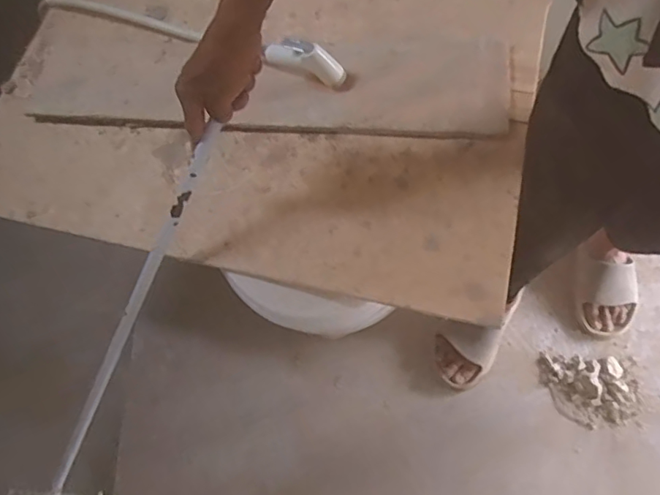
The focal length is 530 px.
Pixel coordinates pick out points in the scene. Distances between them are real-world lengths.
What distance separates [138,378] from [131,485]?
0.601ft

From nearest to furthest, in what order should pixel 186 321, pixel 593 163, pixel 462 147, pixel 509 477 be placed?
pixel 593 163, pixel 462 147, pixel 509 477, pixel 186 321

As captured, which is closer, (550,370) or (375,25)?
(375,25)

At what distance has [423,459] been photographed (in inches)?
37.56

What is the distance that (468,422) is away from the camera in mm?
979

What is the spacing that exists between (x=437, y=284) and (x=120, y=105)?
52.0 centimetres

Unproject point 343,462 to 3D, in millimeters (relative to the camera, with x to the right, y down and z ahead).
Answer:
(23, 374, 950)

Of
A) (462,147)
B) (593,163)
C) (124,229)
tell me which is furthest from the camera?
(124,229)

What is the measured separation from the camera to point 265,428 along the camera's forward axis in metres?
0.958

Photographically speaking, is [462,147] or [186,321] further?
[186,321]

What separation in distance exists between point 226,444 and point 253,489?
0.087 meters

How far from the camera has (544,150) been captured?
0.558m

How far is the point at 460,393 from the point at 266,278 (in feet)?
1.740

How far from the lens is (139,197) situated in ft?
2.347

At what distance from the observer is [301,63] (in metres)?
0.678

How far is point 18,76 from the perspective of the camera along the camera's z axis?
83.6 cm

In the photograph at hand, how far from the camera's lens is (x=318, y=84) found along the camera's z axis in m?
0.703

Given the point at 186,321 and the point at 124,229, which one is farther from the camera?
the point at 186,321

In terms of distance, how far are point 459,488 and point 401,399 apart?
0.171m

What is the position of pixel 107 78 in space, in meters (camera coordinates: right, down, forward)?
(-0.332, -0.252, 0.772)

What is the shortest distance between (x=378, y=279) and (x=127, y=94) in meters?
0.467

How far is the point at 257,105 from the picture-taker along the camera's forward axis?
705 millimetres

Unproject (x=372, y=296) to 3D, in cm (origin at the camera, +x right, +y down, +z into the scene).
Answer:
(4.8, 5.4, 59.9)
